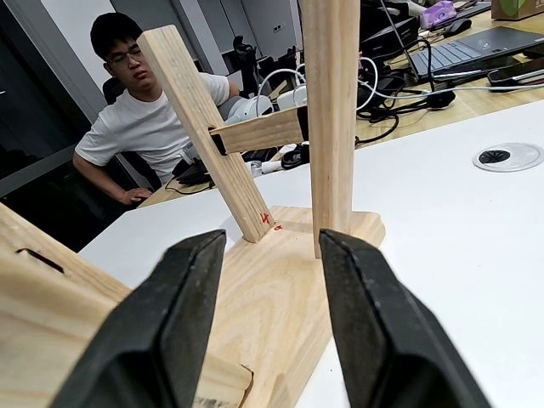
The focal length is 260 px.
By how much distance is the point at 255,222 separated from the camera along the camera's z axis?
0.282 meters

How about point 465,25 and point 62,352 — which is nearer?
point 62,352

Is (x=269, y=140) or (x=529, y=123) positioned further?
(x=529, y=123)

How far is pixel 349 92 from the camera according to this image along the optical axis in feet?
0.517

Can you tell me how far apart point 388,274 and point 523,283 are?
0.570 feet

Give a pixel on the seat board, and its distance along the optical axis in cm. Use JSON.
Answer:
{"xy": [272, 307], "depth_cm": 20.4}

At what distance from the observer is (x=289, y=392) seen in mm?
160

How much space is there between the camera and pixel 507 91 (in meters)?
0.410

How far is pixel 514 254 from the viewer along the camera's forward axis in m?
0.185

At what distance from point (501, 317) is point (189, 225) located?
41.7 centimetres

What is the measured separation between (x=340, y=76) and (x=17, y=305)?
169mm

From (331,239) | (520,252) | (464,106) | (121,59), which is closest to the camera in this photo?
(331,239)

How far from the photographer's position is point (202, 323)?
0.075 meters

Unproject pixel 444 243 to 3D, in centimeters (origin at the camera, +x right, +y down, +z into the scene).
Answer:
(14.5, 2.1, 21.7)

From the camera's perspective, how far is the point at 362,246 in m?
0.075

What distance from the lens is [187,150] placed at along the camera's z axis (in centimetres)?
77.5

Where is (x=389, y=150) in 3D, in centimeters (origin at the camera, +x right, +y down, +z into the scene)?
(17.6, -10.1, 38.3)

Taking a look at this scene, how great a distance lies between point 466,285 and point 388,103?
0.493 metres
